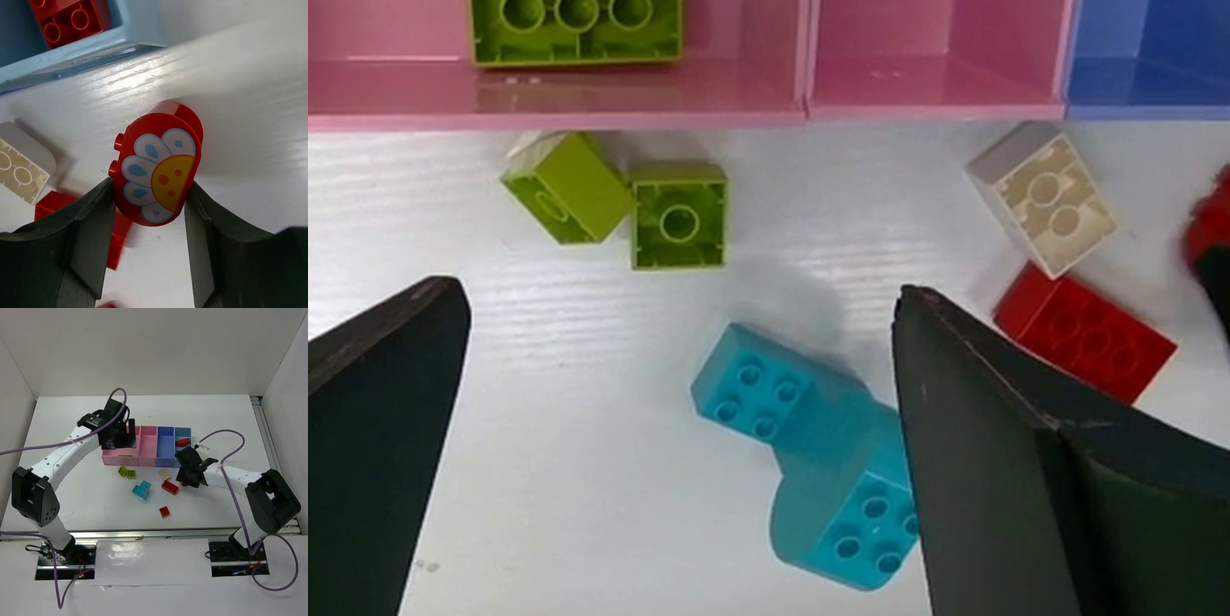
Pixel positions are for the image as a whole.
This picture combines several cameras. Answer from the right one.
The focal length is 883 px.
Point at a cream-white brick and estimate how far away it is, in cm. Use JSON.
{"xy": [1045, 196], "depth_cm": 31.1}
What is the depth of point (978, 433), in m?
0.10
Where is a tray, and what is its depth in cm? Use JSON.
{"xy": [504, 99], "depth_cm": 23.1}
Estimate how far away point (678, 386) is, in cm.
33.5
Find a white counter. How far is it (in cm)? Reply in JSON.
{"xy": [322, 241], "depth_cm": 29.6}
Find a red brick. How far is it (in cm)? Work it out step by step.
Location: (1085, 330)
Edges: (1007, 286), (1154, 375)
Size in pixels = sqrt((1154 - 1007)^2 + (375 - 286)^2) = 172 px
Physical size ≈ 6.8 cm
Distance = focal length * physical size / size in pixels = 883 * 6.8 / 172 = 34.9 cm
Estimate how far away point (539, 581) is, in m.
0.35
